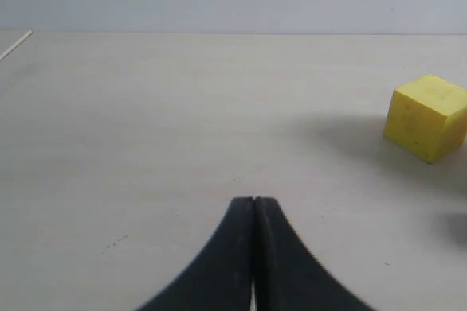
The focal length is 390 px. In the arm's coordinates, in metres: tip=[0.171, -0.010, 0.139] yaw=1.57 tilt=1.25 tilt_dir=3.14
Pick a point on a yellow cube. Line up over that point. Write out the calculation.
Yellow cube: pixel (431, 114)
Where the gripper would land: below the picture
Gap right in the picture ~ 0.167 m
Gap up in the picture ~ 0.223 m
Picture right, in the arm's axes = (cos(yaw), sin(yaw)) = (cos(1.57), sin(1.57)) = (0.001, 1.000)
Picture up, in the arm's axes = (-sin(yaw), cos(yaw)) = (-1.000, 0.001)
Move = gap right * picture right + gap up * picture up = 0.167 * (0.001, 1.000) + 0.223 * (-1.000, 0.001) = (-0.223, 0.167) m
Goal = tip + move = (0.171, -0.010) + (-0.223, 0.167) = (-0.052, 0.157) m
Length of the move = sqrt((-0.223)**2 + 0.167**2) = 0.279 m
Lined up before moving (within 0.02 m)? 0.279 >= 0.02, so no
